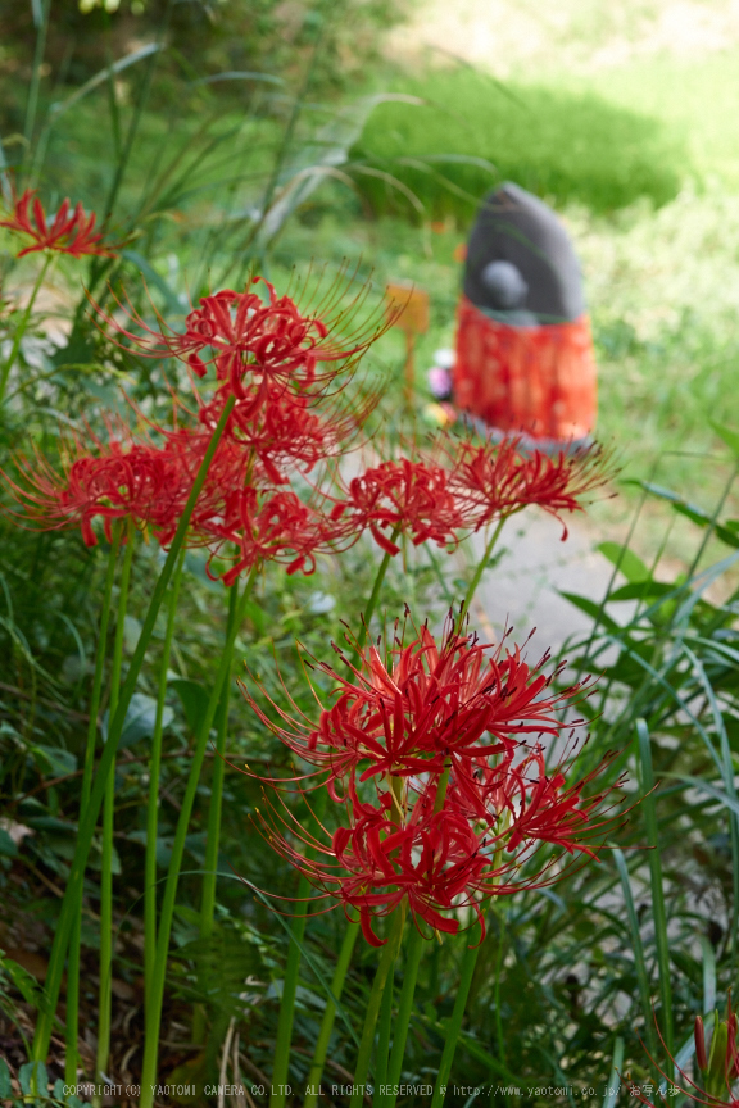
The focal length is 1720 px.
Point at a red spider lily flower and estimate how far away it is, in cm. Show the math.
Position in the image: (435, 782)
Opposite edges: (266, 795), (620, 780)
Size in the image = √((620 − 266)² + (795 − 780)²) = 354 px
Physical size ≈ 18.4 cm
Distance = focal length × physical size / size in the image = 1720 × 18.4 / 354 = 89.4 cm
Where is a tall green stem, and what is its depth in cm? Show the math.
Position in the image: (109, 761)
Opposite edges: (32, 1058), (227, 402)
Size in the image = √((227 − 32)² + (1058 − 402)²) = 684 px
Physical size ≈ 39.3 cm
Distance = focal length × physical size / size in the image = 1720 × 39.3 / 684 = 98.8 cm
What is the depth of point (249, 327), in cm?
93.0
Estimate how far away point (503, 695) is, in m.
0.881
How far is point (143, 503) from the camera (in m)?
0.993
